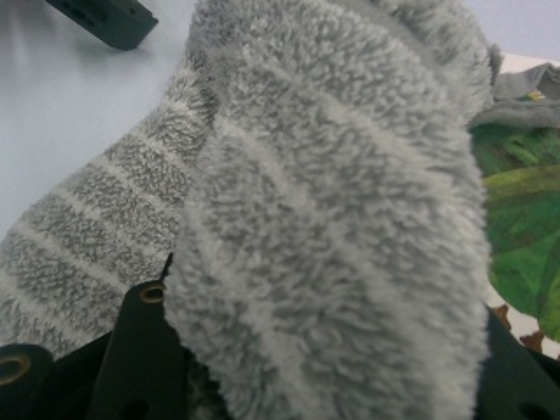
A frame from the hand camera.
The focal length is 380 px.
Q1. Estimate the distance between the camera and the book at x=546, y=254.
A: 22.9 cm
B: 12.0 cm
A1. B

Q2. Distance of pixel x=195, y=380 relative to the book at x=546, y=254?
A: 3.5 cm
B: 6.2 cm
C: 11.0 cm
A2. C

Q3. Measure pixel x=230, y=363 to pixel x=86, y=32, straight line.
A: 32.3 cm
B: 56.5 cm
C: 18.5 cm
A3. C

Q4. Out of pixel x=559, y=90 and pixel x=230, y=363, which is closer in?
A: pixel x=230, y=363
B: pixel x=559, y=90
A4. A

